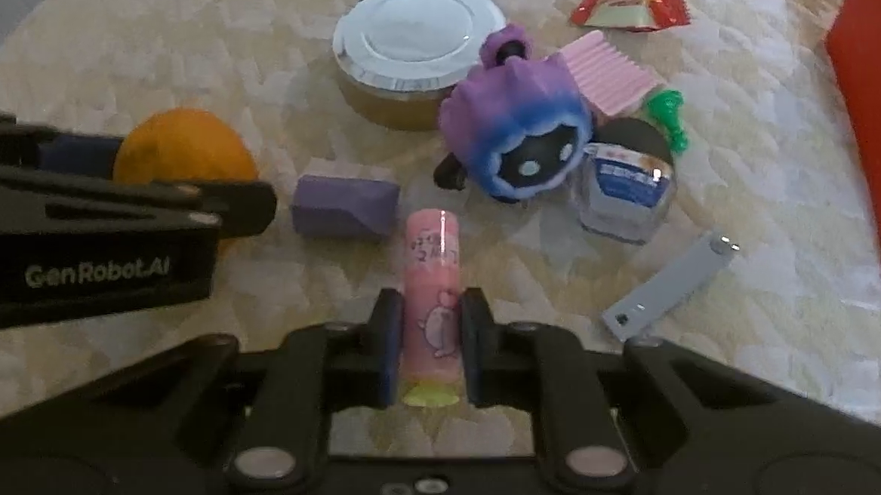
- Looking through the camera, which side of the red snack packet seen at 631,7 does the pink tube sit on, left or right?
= left
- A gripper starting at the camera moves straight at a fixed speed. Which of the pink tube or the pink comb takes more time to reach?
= the pink comb
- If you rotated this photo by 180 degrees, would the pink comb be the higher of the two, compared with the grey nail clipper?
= no
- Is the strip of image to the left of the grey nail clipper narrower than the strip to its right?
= no
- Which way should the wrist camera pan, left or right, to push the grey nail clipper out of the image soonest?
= left
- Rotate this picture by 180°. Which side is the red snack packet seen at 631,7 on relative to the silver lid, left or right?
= left
